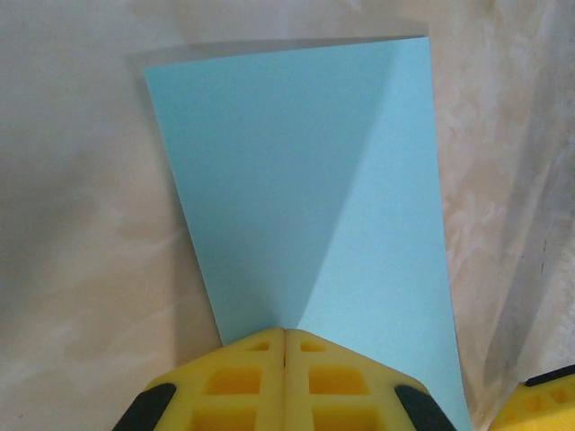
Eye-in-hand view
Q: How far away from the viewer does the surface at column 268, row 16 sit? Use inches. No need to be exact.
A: That's 3 inches.
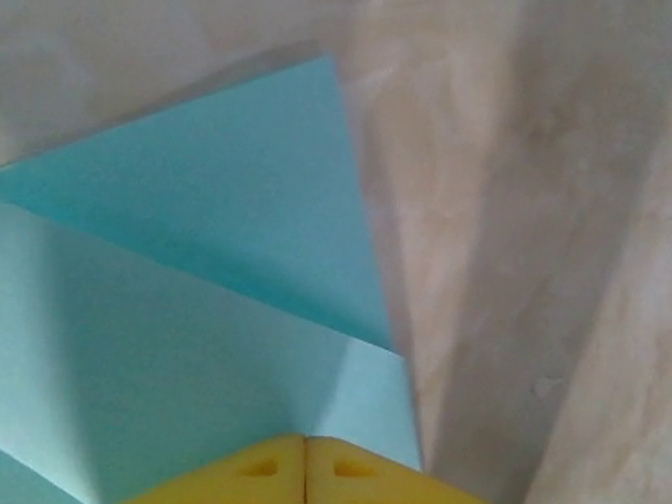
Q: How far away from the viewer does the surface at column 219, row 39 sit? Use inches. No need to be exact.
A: That's 4 inches.
